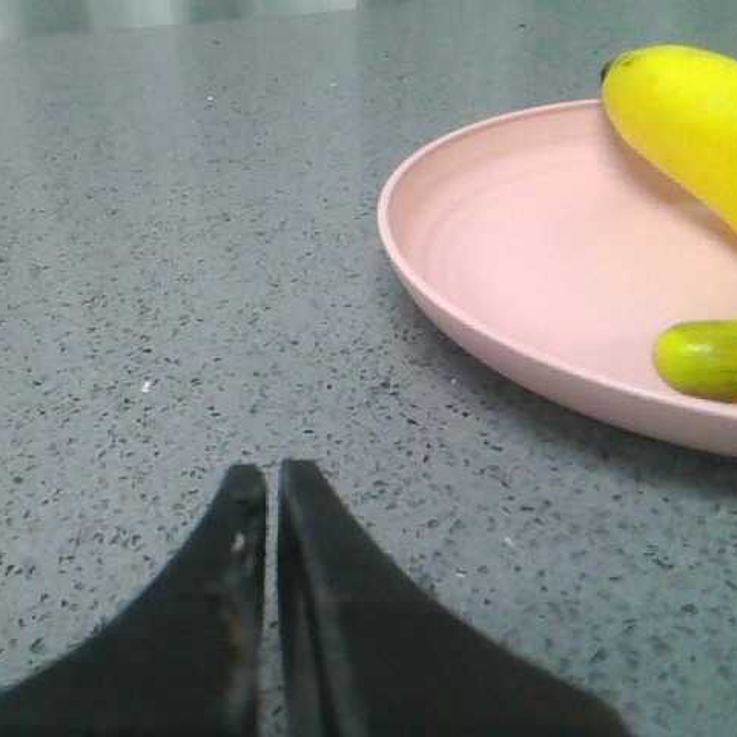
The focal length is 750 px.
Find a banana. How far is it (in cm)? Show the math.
Location: (707, 356)
Opposite edges: (705, 321), (705, 396)
Apparent span = 396 - 321 = 75 px
True span ~ 1.6 cm
Depth = focal length * true span / apparent span = 750 * 1.6 / 75 = 16.0 cm
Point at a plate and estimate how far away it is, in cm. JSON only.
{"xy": [539, 241], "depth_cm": 27.0}
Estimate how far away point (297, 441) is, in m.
0.199
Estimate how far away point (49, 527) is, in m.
0.180
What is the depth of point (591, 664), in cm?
14.4
